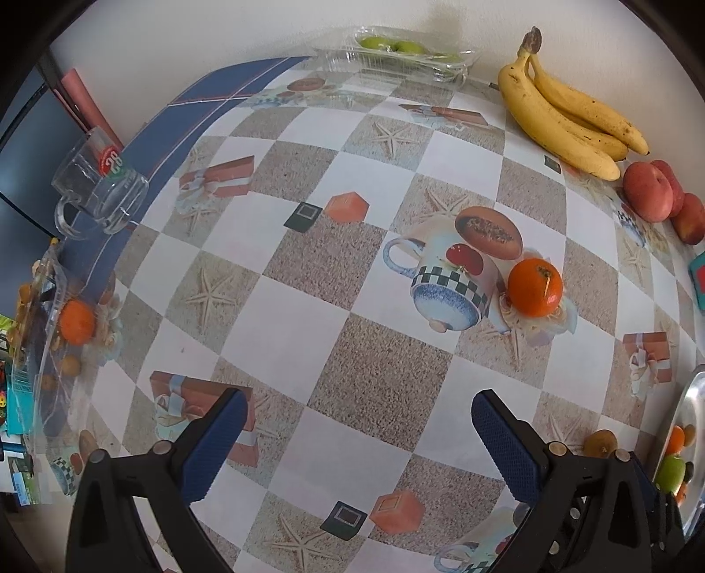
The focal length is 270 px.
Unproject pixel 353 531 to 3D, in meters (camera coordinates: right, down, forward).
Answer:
(-0.002, 0.130, 0.121)

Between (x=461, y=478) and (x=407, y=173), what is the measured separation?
8.43 inches

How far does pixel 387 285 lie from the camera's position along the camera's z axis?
0.165 meters

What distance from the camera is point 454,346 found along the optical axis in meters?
0.151

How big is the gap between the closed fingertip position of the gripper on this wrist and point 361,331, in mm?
35

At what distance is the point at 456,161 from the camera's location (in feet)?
0.623

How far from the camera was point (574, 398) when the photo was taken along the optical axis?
132mm

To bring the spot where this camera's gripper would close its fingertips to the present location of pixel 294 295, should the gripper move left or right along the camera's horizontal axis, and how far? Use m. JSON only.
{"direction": "left", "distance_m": 0.039}

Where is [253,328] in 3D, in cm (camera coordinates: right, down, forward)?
(-6.6, 1.1, 16.3)

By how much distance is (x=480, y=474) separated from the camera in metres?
0.126

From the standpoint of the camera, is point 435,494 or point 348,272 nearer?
point 435,494

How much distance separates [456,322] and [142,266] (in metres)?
0.264

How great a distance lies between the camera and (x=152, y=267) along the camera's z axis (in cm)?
18.7

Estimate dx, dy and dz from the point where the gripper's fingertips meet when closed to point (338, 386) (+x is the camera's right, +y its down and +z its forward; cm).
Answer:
(-1.0, 0.8, 1.9)

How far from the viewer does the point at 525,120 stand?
7.18 inches

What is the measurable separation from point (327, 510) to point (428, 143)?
282 millimetres

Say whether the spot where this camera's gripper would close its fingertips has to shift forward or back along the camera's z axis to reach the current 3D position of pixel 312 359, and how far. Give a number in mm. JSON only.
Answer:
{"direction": "forward", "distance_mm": 24}

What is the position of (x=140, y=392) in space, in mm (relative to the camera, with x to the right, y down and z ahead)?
(-170, 64, 154)

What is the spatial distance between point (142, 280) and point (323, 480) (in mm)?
218

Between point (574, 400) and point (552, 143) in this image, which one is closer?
point (574, 400)

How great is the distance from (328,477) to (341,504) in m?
0.019

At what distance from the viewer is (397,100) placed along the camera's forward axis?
22.6 centimetres

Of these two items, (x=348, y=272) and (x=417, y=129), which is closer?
(x=348, y=272)

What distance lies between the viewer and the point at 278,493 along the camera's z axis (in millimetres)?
131

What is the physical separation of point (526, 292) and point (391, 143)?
0.533ft
